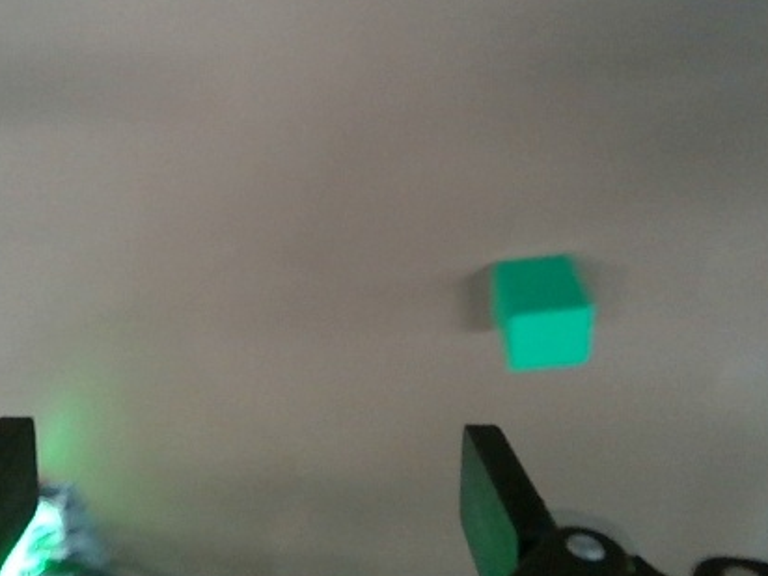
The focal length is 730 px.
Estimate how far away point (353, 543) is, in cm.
66.6
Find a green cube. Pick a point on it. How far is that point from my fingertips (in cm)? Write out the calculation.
Where the fingertips would meet: pixel (249, 463), depth: about 16.4 cm
Green cube: pixel (543, 308), depth: about 43.3 cm
Ahead = object depth - fingertip depth = 43.3 - 16.4 = 26.9 cm
Right of the fingertips: about 16.0 cm
Down from the fingertips: about 0.9 cm
Distance = sqrt(ahead^2 + right^2 + down^2) = sqrt(26.9^2 + 16.0^2 + 0.9^2) = 31.3 cm
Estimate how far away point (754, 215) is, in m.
0.446
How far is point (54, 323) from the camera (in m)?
0.510
